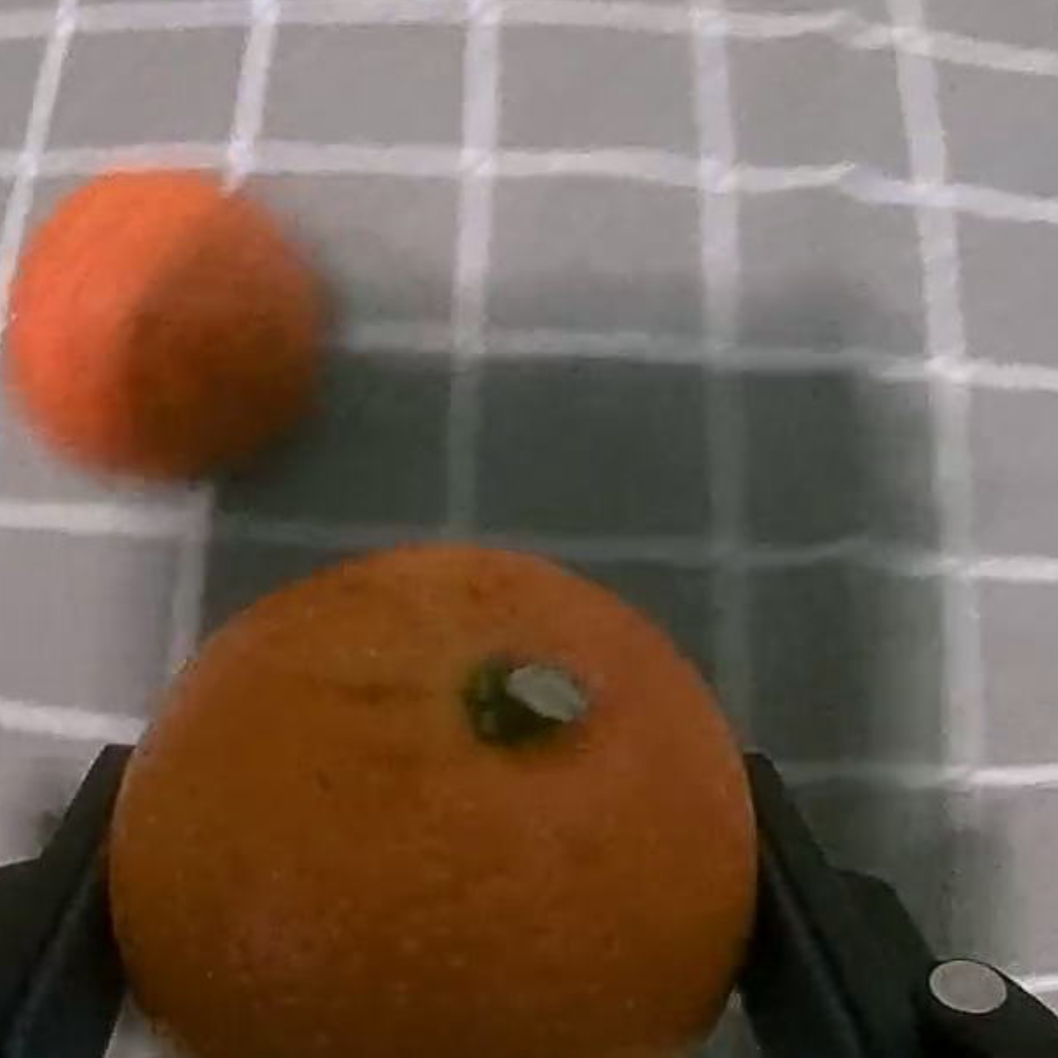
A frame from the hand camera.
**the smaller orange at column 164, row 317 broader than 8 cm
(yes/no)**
no

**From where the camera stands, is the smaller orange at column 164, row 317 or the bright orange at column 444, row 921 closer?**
the bright orange

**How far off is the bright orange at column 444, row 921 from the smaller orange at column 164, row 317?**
8.6 cm

